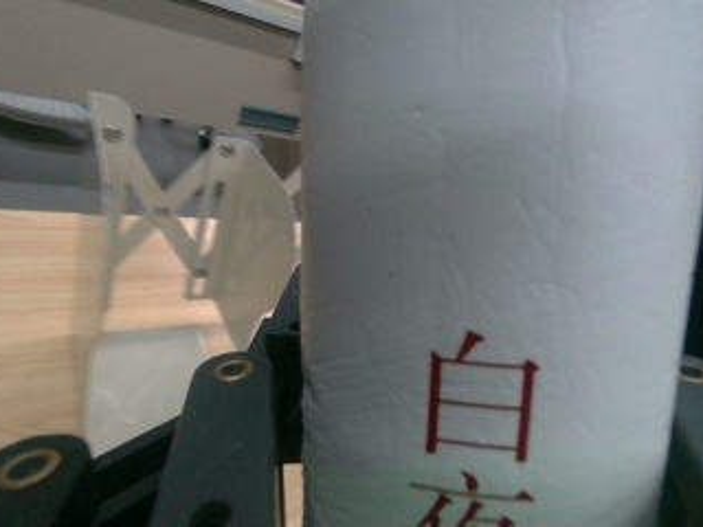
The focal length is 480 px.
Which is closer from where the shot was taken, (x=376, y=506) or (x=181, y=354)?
(x=376, y=506)

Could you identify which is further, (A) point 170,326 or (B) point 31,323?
(A) point 170,326

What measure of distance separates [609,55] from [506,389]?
1.54 inches

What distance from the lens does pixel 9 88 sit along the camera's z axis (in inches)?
49.01

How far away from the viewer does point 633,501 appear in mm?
60

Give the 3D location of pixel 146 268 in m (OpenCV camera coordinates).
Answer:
(-0.178, 0.005, 0.426)

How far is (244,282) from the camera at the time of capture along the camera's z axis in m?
0.344

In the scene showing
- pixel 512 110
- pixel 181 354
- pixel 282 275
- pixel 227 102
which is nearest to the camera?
pixel 512 110

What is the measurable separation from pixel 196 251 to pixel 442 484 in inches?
12.54

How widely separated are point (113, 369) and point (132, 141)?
0.495 feet

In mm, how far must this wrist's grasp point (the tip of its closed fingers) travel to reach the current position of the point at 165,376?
276

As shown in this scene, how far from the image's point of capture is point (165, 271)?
0.432 meters

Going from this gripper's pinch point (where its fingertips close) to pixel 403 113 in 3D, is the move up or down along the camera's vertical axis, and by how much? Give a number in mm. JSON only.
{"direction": "up", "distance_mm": 24}

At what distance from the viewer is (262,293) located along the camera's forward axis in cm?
33.1

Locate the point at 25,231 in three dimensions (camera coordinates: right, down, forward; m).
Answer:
(-0.272, -0.027, 0.414)

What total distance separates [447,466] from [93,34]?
149.5cm

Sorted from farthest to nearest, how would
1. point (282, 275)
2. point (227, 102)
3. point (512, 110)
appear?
point (227, 102)
point (282, 275)
point (512, 110)

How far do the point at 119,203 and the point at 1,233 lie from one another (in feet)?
0.569

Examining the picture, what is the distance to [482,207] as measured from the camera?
5.3cm

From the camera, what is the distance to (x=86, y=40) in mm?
1253

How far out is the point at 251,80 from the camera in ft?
4.951

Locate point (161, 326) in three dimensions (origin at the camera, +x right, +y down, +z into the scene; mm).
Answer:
(-146, 48, 376)

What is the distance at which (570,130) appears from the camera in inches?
1.95

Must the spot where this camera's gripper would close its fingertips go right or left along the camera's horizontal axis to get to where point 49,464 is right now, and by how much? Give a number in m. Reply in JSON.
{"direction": "left", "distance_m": 0.054}

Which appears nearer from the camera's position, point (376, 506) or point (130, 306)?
point (376, 506)

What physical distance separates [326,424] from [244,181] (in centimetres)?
27.9

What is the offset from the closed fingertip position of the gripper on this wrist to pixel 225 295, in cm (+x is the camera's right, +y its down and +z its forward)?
(-11.0, 1.6, 24.9)
